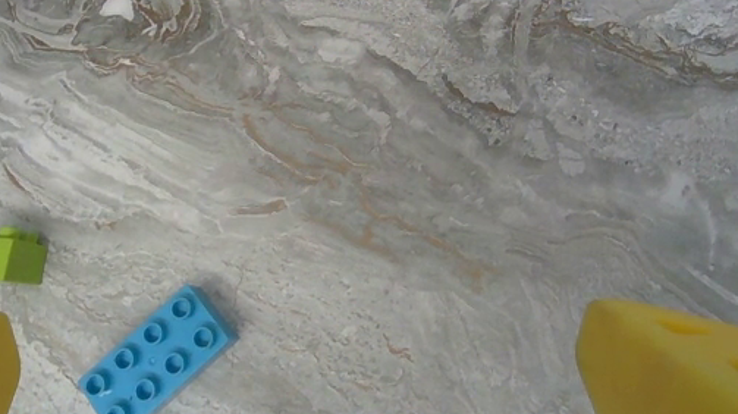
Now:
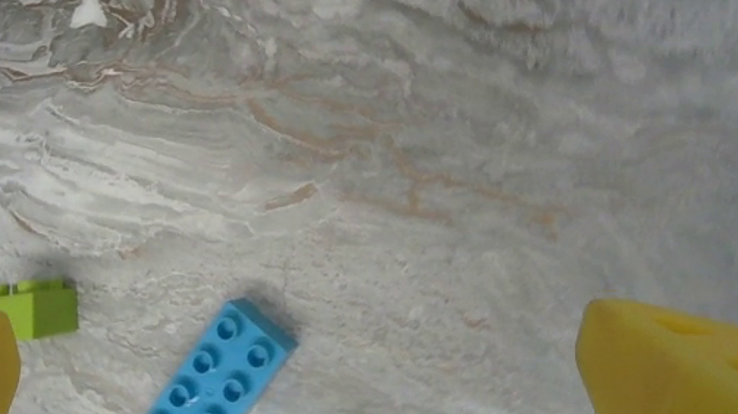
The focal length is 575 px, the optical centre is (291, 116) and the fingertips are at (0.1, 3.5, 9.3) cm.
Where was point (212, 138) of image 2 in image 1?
[204, 141]
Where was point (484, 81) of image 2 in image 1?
[450, 146]
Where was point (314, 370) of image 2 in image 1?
[248, 364]
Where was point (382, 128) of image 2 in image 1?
[354, 166]
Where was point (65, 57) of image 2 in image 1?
[88, 39]
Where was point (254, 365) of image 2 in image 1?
[198, 345]
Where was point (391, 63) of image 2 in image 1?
[374, 113]
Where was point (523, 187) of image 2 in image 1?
[463, 242]
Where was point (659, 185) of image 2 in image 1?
[575, 265]
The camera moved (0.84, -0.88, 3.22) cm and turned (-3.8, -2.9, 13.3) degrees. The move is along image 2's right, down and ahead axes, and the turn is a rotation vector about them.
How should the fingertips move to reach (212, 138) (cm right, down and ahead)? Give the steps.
Same point in image 1: (204, 141)
Lens distortion: small
With the camera's turn undone = (204, 141) rotated by (3.8, 2.9, -13.3) degrees = (237, 119)
Disparity in x = 237 − 212 = 25 px
Pixels from centre = 237 − 291 = -54 px
Depth = (focal length × move right − pixels from centre × move ahead) / disparity = (575 × 0.84 − (-54) × 3.22) / 25 = (483 − (-173.88)) / 25 = 656.88 / 25 = 26.3 cm
Right of the camera = (x − centre x) × depth / focal length = (212 − 291) × 26.3 / 575 = -3.6 cm
Down from the camera = (y − centre y) × depth / focal length = (138 − 116) × 26.3 / 575 = 1.0 cm
Offset = (right, down, depth) − fingertips = (-3.6, 1.0, 26.3) − (0.1, 3.5, 9.3) = (-3.7, -2.5, 17.0) cm
Would closing now pinch that exact spot? no
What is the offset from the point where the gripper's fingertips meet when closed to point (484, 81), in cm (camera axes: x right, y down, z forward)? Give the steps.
Same point in image 1: (450, 146)
Lens distortion: small
With the camera's turn undone = (450, 146) rotated by (3.8, 2.9, -13.3) degrees = (480, 67)
Disparity in y = 67 − 81 = -14 px
Pixels from centre = 67 − 116 = -49 px
Depth = (focal length × move down − pixels from centre × move ahead) / disparity = (575 × (-0.88) − (-49) × 3.22) / (-14) = (-506 − (-157.78)) / (-14) = -348.22 / (-14) = 24.9 cm
Right of the camera = (x − centre x) × depth / focal length = (484 − 291) × 24.9 / 575 = 8.4 cm
Down from the camera = (y − centre y) × depth / focal length = (81 − 116) × 24.9 / 575 = -1.5 cm
Offset = (right, down, depth) − fingertips = (8.4, -1.5, 24.9) − (0.1, 3.5, 9.3) = (8.3, -5.0, 15.6) cm
Would closing now pinch that exact spot? no
